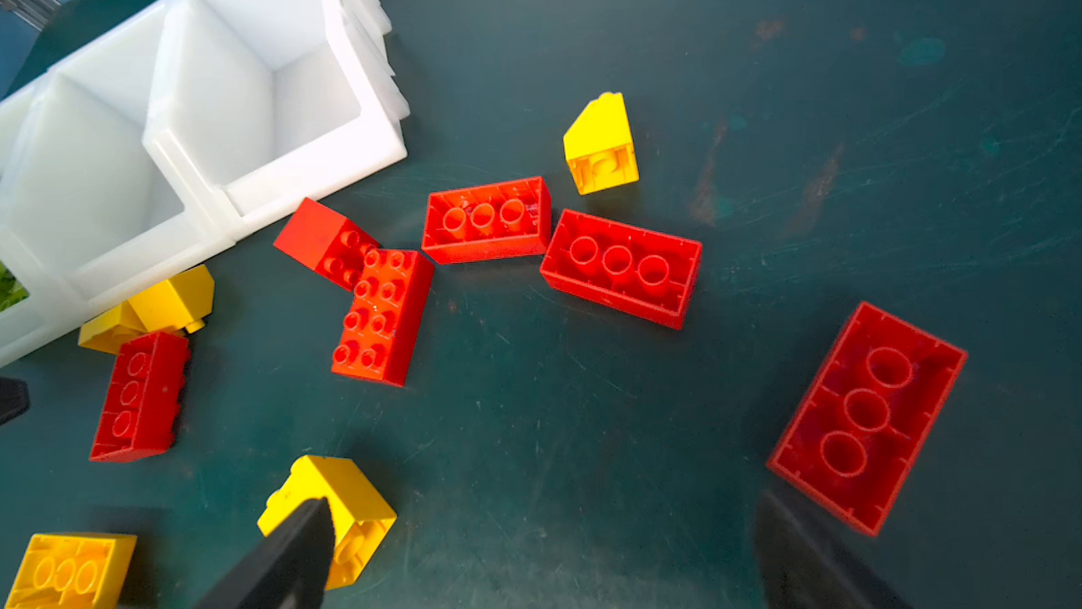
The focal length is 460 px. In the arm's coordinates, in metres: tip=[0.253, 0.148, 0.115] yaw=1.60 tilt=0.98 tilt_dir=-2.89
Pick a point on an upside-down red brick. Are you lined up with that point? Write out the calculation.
Upside-down red brick: at (867, 415)
Going straight down, the gripper lands at: (603, 517)
Error right in the image: about 0.096 m
Error up in the image: about 0.028 m
Image right, in the arm's axes = (cos(yaw), sin(yaw)) = (cos(1.60), sin(1.60)) = (-0.029, 1.000)
Image up, in the arm's axes = (-sin(yaw), cos(yaw)) = (-1.000, -0.029)
Move = error right * image right + error up * image up = 0.096 * (-0.029, 1.000) + 0.028 * (-1.000, -0.029) = (-0.031, 0.095) m
Goal = tip + move = (0.253, 0.148) + (-0.031, 0.095) = (0.222, 0.243) m
Distance to move = sqrt((-0.031)^2 + 0.095^2) = 0.100 m
Lined up (within 0.02 m)? 0.100 >= 0.02, so no
